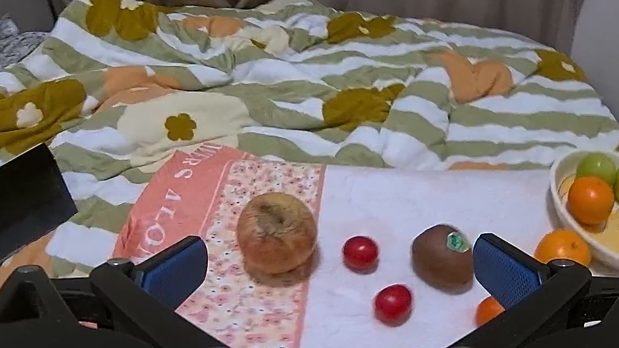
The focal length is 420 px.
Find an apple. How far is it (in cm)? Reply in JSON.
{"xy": [277, 240], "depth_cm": 33.3}
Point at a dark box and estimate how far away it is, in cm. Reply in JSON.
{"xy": [8, 203], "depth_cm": 63.5}
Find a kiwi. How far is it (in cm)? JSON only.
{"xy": [441, 256], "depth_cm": 34.6}
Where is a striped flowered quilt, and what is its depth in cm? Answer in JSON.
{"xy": [285, 92], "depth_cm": 94.7}
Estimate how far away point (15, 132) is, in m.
0.751
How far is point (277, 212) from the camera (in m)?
0.351
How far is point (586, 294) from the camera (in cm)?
8.5
